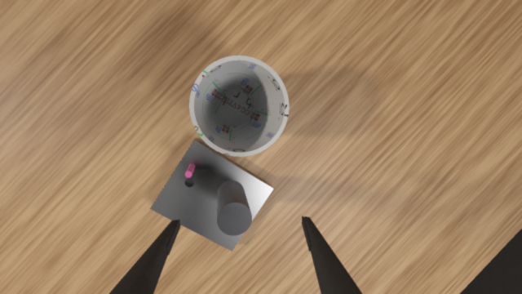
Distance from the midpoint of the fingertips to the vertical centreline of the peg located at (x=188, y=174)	4.0 centimeters
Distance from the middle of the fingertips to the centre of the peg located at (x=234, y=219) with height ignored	1.1 centimeters
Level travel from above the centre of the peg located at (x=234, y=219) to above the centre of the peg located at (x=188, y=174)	4.3 centimeters
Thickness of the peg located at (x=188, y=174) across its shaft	0.5 centimeters
